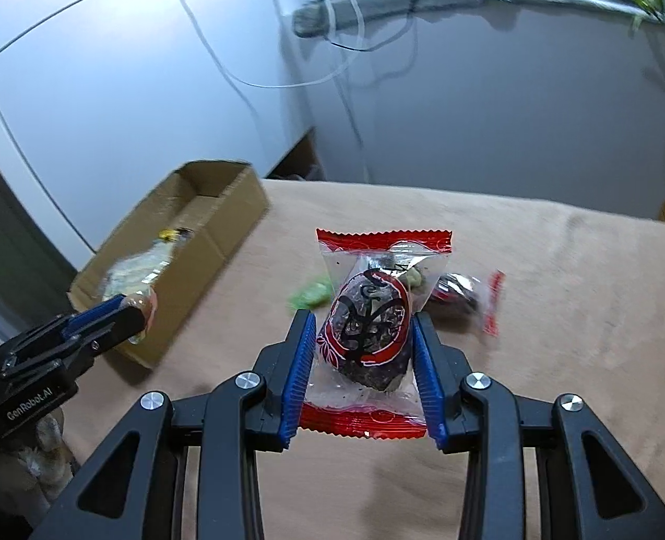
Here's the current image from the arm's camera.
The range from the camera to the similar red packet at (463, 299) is 213 mm.
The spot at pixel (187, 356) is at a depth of 283 mm.
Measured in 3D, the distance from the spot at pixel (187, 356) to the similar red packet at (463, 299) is 251 mm.
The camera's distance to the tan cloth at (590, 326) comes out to 190 mm.
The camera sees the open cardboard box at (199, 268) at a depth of 313 mm.
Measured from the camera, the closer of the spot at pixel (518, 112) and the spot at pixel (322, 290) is the spot at pixel (322, 290).
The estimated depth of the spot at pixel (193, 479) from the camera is 202 mm.
